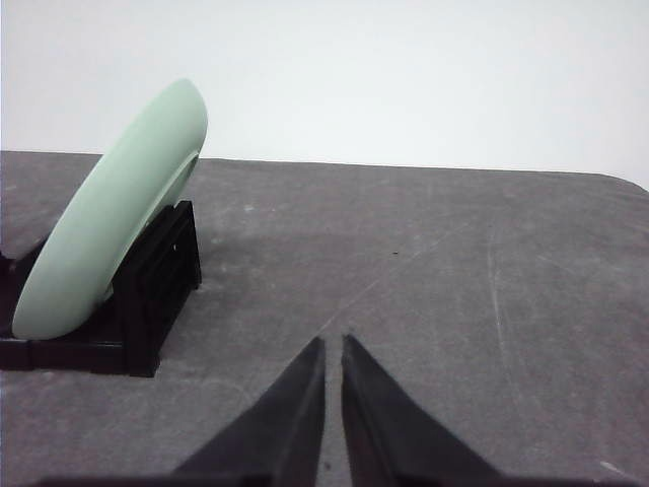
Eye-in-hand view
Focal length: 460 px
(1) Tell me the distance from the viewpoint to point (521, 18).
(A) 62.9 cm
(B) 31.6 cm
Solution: A
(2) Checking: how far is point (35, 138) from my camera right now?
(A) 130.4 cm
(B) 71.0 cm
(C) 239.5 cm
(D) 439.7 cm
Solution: B
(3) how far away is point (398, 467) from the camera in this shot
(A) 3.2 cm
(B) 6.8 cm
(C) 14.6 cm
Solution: B
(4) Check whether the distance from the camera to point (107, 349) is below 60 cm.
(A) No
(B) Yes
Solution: B
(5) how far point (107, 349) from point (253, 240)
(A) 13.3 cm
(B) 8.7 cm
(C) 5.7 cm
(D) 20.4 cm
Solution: D
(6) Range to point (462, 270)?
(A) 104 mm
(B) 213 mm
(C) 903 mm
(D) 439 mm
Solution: D
